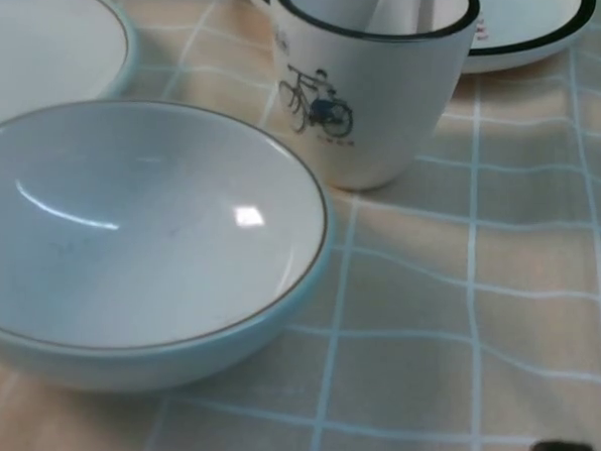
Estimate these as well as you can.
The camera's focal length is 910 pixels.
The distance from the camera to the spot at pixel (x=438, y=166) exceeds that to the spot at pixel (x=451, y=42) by 6.8 cm.
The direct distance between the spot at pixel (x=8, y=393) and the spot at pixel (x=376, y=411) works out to 11.3 cm.
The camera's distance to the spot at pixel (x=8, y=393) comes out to 28.1 cm.
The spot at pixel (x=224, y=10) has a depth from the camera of 48.9 cm.
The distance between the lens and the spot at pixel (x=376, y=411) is 28.4 cm.
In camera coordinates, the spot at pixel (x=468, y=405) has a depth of 28.8 cm.
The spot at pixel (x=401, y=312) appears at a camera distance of 32.0 cm.
